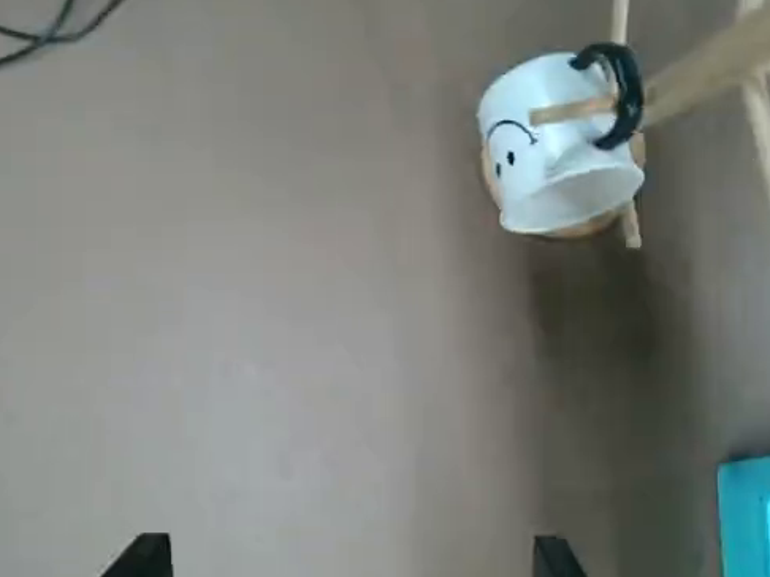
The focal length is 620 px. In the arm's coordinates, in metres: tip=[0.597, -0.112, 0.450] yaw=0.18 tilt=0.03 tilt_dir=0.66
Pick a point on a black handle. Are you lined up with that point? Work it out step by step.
Black handle: pixel (617, 57)
Spot straight below the gripper: (377, 344)
Error right in the picture ≈ 0.143 m
Error up in the picture ≈ 0.192 m
Picture right, in the arm's axes = (cos(yaw), sin(yaw)) = (cos(0.18), sin(0.18)) = (0.984, 0.179)
Picture up, in the arm's axes = (-sin(yaw), cos(yaw)) = (-0.179, 0.984)
Move = error right × picture right + error up × picture up = 0.143 × (0.984, 0.179) + 0.192 × (-0.179, 0.984) = (0.106, 0.215) m
Target = tip + move = (0.597, -0.112) + (0.106, 0.215) = (0.703, 0.103) m
Distance to move = √(0.106² + 0.215²) = 0.240 m
Lined up (within 0.02 m)? 0.240 ≥ 0.02, so no
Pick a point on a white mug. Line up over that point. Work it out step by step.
White mug: pixel (553, 181)
Spot straight below the gripper: (377, 344)
Error right in the picture ≈ 0.112 m
Error up in the picture ≈ 0.125 m
Picture right, in the arm's axes = (cos(yaw), sin(yaw)) = (cos(0.18), sin(0.18)) = (0.984, 0.179)
Picture up, in the arm's axes = (-sin(yaw), cos(yaw)) = (-0.179, 0.984)
Move = error right × picture right + error up × picture up = 0.112 × (0.984, 0.179) + 0.125 × (-0.179, 0.984) = (0.088, 0.143) m
Target = tip + move = (0.597, -0.112) + (0.088, 0.143) = (0.685, 0.031) m
Distance to move = √(0.088² + 0.143²) = 0.168 m
Lined up before moving (within 0.02 m)? 0.168 ≥ 0.02, so no
